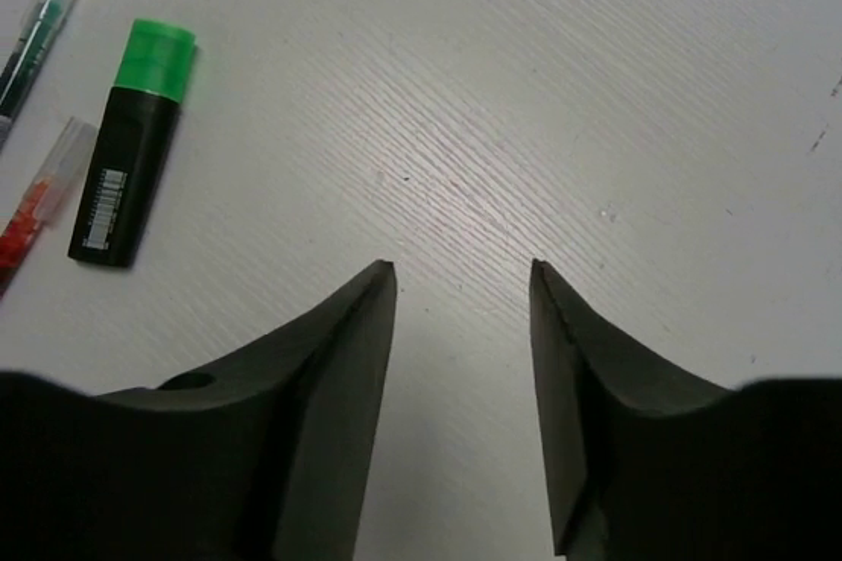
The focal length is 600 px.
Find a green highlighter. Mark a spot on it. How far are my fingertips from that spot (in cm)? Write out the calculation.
Where the fingertips would meet: pixel (461, 276), depth ≈ 14.9 cm
Green highlighter: pixel (129, 149), depth ≈ 24.4 cm
Ahead = object depth - fingertip depth = 24.4 - 14.9 = 9.5 cm
Right of the fingertips ≈ -14.1 cm
Down from the fingertips ≈ -4.1 cm
Straight-line distance = sqrt(ahead^2 + right^2 + down^2) = sqrt(9.5^2 + (-14.1)^2 + (-4.1)^2) = 17.5 cm
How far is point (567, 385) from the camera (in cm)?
8.6
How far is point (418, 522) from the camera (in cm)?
24.4
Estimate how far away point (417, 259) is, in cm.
26.3
